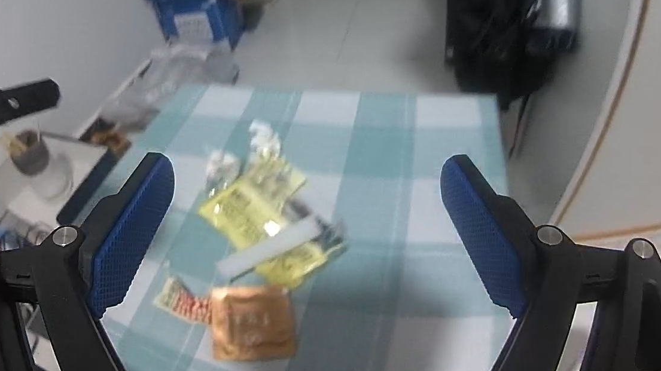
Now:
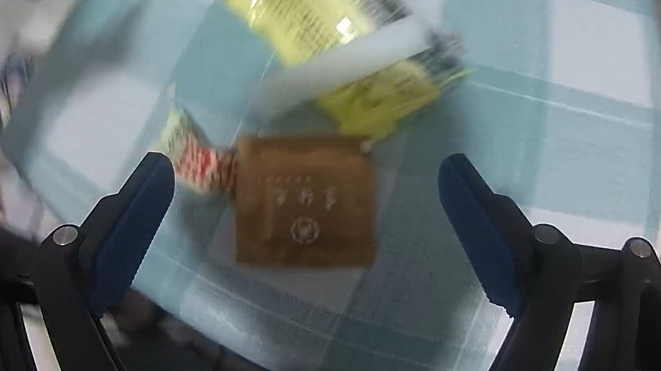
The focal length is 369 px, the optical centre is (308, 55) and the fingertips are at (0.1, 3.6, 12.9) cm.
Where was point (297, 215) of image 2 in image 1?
[248, 329]
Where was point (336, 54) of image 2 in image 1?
[266, 241]
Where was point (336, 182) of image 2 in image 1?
[269, 310]
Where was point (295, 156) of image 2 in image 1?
[244, 297]
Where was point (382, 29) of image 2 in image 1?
[293, 225]
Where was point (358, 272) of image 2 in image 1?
[286, 361]
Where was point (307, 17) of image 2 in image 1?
[249, 220]
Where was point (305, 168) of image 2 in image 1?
[251, 303]
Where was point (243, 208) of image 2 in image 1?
[216, 327]
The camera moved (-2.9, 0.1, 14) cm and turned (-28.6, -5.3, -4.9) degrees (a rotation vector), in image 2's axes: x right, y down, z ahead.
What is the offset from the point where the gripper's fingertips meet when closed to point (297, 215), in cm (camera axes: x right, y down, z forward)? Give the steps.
Match in image 1: (248, 329)
Lens distortion: too large to triangulate
Depth ≈ 15.3 cm
Right of the camera ≈ -0.5 cm
Down from the camera ≈ 7.1 cm
Offset = (right, down, depth) − fingertips = (-0.5, 7.1, 15.3) − (0.1, 3.6, 12.9) = (-0.6, 3.5, 2.4) cm
Between the fingers? no
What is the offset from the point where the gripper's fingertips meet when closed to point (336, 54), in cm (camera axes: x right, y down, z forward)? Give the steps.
Match in image 1: (266, 241)
Lens distortion: too large to triangulate
Depth ≈ 18.4 cm
Right of the camera = (x − centre x) × depth ÷ focal length = (336 − 308) × 18.4 ÷ 369 = 1.4 cm
Down from the camera = (y − centre y) × depth ÷ focal length = (54 − 55) × 18.4 ÷ 369 = 0.0 cm
Offset = (right, down, depth) − fingertips = (1.4, 0.0, 18.4) − (0.1, 3.6, 12.9) = (1.3, -3.6, 5.5) cm
Between the fingers? no
